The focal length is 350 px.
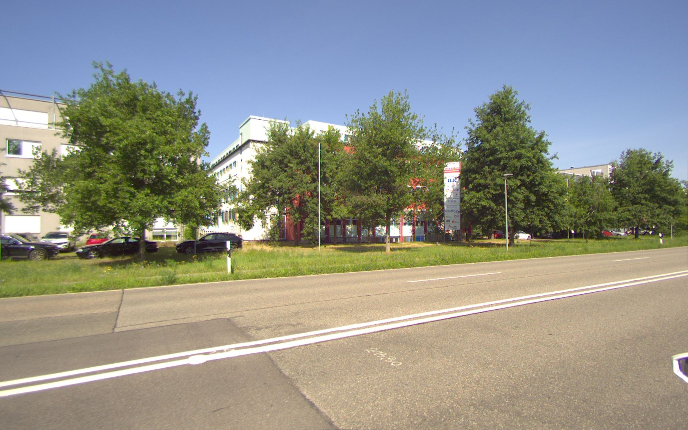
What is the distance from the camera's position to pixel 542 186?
28.9 metres

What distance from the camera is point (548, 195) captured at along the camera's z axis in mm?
29696

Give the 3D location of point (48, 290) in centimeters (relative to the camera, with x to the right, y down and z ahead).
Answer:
(-697, 163, 823)

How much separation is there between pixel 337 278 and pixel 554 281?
5433mm

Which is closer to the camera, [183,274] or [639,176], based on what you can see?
[183,274]

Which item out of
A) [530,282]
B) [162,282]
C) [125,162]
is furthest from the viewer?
[125,162]

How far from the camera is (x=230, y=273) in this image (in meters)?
10.6

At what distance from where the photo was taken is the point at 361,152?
22.8 metres

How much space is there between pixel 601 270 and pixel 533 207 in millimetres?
20892

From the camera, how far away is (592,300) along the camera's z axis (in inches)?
260

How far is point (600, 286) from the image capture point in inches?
310

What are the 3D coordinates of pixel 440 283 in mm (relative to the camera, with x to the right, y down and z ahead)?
(2228, 1522, 8403)

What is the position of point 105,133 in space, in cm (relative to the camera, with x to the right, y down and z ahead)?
(-986, -333, 1446)

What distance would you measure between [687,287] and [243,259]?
1492 centimetres

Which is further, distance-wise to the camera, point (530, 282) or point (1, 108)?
point (1, 108)

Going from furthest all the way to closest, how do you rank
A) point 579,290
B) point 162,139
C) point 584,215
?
point 584,215 > point 162,139 > point 579,290

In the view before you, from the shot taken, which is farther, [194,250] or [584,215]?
[584,215]

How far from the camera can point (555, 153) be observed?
105ft

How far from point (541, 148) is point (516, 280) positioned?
2716 centimetres

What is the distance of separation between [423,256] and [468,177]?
1912 cm

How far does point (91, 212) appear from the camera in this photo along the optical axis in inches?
579

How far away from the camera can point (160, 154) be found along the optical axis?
15.6 meters

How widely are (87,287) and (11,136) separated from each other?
33273 millimetres
